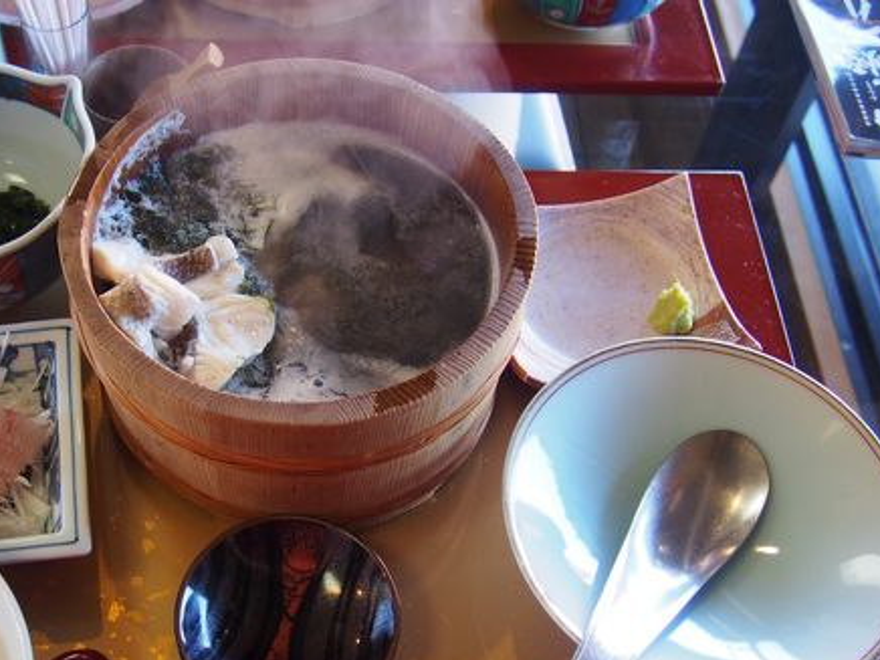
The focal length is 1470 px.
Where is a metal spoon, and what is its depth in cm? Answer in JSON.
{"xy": [632, 608], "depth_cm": 53.2}
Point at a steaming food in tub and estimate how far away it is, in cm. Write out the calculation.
Location: (289, 259)
Edges: (95, 239), (495, 279)
Apparent size = √((495 − 95)² + (279 − 239)²) = 402 px
Actual size ≈ 16.3 cm
Depth = focal length × actual size ÷ apparent size = 1470 × 16.3 ÷ 402 = 59.6 cm
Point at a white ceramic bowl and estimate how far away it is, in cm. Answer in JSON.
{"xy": [792, 554], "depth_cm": 55.4}
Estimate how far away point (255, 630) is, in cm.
56.1
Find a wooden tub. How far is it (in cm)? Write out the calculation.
Location: (325, 432)
Edges: (273, 513), (350, 65)
Apparent size = √((350 − 273)² + (513 − 65)²) = 455 px
Actual size ≈ 17.1 cm
Depth = focal length × actual size ÷ apparent size = 1470 × 17.1 ÷ 455 = 55.2 cm
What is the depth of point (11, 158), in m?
0.674
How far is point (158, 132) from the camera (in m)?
0.599
